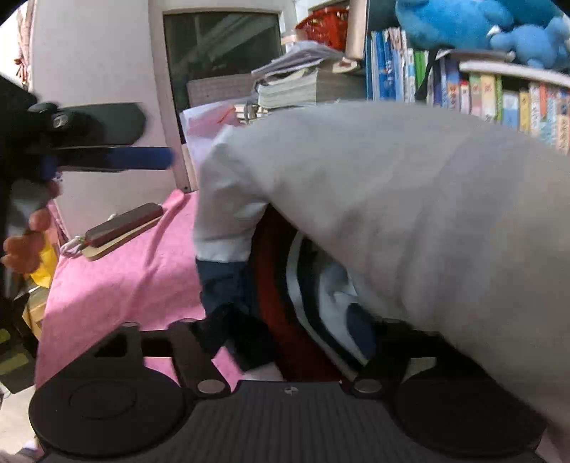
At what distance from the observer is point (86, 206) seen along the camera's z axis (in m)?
0.48

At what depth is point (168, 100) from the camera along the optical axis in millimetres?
510

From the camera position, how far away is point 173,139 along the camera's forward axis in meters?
0.56

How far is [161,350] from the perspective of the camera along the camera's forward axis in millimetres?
78

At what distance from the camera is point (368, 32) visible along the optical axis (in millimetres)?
312

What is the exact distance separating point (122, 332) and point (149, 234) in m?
0.30

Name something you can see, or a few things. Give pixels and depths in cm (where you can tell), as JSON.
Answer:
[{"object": "white cabinet", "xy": [106, 53], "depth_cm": 36.3}, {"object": "bookshelf", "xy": [480, 95], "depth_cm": 26.7}, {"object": "brown notebook", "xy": [120, 232], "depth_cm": 36.5}, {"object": "pink cloth", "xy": [135, 278], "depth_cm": 25.6}, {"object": "white garment", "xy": [392, 213]}, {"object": "navy cuff", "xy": [221, 281]}]

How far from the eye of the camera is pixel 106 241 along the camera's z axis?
0.35 metres

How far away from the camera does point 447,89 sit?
0.30 meters

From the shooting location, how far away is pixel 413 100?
334mm

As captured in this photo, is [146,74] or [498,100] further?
[146,74]

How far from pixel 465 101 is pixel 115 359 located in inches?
17.85

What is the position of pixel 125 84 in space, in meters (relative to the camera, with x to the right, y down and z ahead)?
(-0.365, -0.355, 0.429)

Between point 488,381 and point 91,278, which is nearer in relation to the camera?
point 488,381

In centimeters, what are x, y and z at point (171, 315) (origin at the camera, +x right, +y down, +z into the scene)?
(-10.1, 5.8, 20.7)

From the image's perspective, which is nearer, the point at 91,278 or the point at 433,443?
the point at 433,443

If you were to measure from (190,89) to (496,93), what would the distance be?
0.63 meters
